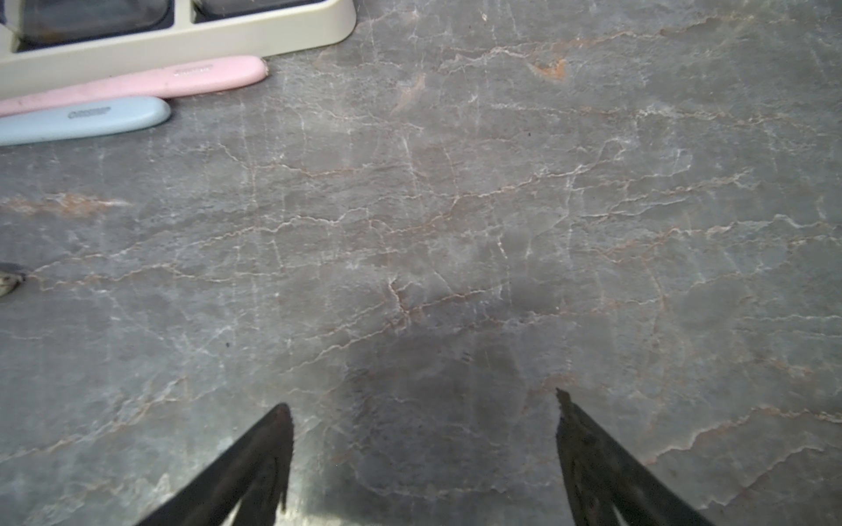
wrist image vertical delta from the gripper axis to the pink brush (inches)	3.9 up
